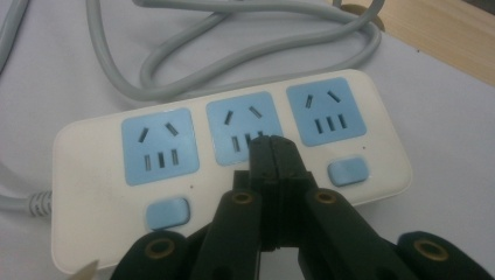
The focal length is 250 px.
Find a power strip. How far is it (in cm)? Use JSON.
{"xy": [146, 161], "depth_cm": 11.8}
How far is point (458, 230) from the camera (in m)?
0.14
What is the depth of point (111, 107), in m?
0.16
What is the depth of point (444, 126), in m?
0.16
